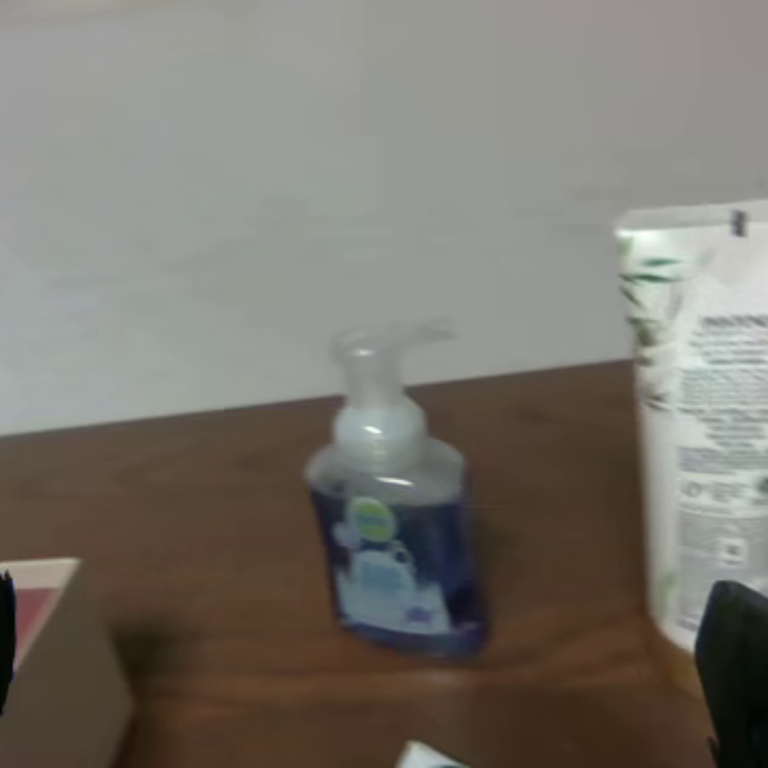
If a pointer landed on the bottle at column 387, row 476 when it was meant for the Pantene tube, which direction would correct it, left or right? right
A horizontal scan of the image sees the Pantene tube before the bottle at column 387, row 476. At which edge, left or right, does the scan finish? left
